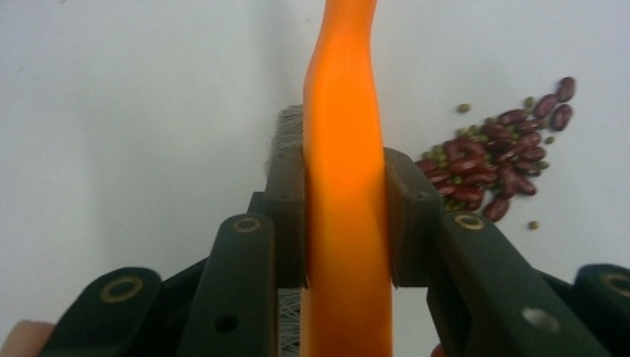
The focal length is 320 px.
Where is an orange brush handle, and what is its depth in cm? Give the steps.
Pixel: (346, 301)
Edge pixels: (308, 178), (384, 178)
Apparent span = 384 - 308 = 76 px
Physical span ≈ 2.1 cm
Depth = focal length * physical span / apparent span = 320 * 2.1 / 76 = 8.8 cm
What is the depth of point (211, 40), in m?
0.171
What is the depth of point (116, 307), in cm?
5.6
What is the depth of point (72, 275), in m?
0.140
